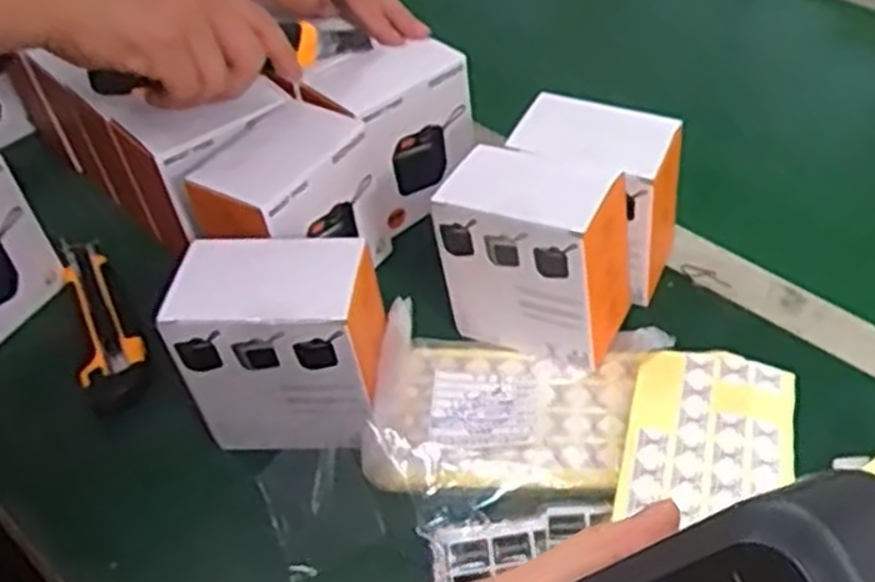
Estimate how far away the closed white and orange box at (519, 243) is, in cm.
54.1
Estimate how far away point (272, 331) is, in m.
0.466
